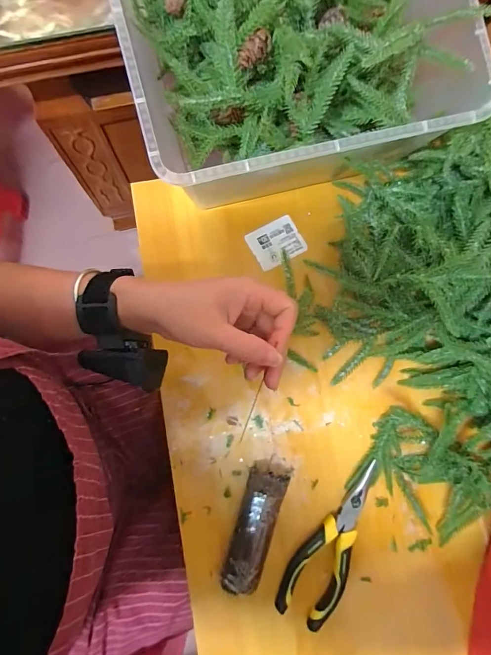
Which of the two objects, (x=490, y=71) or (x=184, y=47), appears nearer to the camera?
(x=490, y=71)

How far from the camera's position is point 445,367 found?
0.399m

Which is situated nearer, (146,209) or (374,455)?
(374,455)

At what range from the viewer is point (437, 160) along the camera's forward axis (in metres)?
0.380

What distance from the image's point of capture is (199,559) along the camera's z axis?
1.236ft

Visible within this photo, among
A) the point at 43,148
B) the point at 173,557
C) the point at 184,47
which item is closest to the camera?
the point at 184,47

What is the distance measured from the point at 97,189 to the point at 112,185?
3.6cm

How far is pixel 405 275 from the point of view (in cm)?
36.0

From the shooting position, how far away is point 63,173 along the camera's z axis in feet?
3.682

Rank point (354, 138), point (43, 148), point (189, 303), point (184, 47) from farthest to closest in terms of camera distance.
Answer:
point (43, 148), point (184, 47), point (354, 138), point (189, 303)

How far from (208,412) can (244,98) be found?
296mm

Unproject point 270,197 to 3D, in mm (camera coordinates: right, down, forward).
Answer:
(29, -152, 451)

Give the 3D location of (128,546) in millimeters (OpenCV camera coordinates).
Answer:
(-132, 247, 434)

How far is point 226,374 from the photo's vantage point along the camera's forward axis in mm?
407

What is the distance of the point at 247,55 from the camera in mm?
322

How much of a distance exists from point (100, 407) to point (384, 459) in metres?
0.321

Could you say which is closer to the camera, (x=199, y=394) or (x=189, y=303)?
(x=189, y=303)

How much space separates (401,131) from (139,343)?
0.280 metres

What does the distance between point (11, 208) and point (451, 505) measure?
109.9 cm

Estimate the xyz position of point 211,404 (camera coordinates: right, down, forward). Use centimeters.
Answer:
(-3.5, 8.1, 40.3)

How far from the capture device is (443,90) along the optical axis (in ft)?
1.161

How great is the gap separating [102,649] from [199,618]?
0.411 feet

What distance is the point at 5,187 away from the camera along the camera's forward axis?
0.936m
